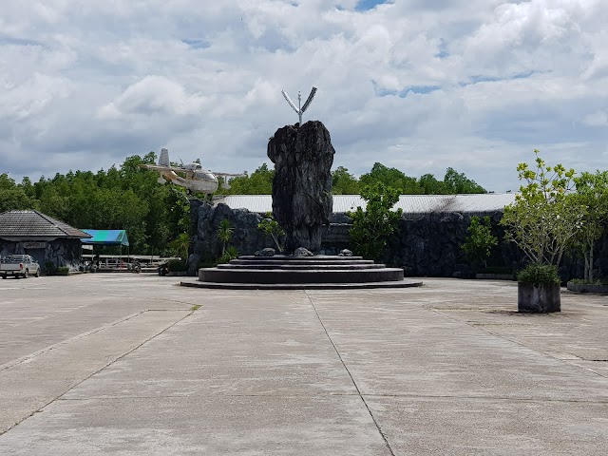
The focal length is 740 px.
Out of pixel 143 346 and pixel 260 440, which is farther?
pixel 143 346

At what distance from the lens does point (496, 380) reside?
29.3ft

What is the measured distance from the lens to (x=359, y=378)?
8977 millimetres

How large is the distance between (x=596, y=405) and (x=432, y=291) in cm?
2371

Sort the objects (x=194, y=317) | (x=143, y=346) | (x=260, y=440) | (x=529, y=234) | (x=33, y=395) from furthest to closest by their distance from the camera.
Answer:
(x=529, y=234), (x=194, y=317), (x=143, y=346), (x=33, y=395), (x=260, y=440)

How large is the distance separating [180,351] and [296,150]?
86.4ft

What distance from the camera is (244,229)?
5628 cm

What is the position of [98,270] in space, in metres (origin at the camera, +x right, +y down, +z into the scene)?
(-18.66, 3.84, 66.81)

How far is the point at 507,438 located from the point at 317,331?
340 inches

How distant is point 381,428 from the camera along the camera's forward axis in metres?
6.39

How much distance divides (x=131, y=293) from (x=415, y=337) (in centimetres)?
1822

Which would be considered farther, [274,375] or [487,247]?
[487,247]

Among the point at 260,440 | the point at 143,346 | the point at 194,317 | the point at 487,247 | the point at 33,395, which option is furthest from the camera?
the point at 487,247

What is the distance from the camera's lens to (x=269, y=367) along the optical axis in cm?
992

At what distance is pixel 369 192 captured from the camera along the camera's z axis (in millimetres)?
54531

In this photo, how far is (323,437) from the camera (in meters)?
6.12

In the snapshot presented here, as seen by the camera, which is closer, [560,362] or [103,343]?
[560,362]

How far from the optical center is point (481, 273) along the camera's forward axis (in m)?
51.2

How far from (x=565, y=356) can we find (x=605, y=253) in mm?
31792

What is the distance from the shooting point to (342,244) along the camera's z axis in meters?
58.6

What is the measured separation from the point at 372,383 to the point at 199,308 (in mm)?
12988

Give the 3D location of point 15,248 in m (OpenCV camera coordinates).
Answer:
(-23.52, 1.67, 60.06)

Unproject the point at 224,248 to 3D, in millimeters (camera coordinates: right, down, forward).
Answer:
(-5889, 1516, 54656)
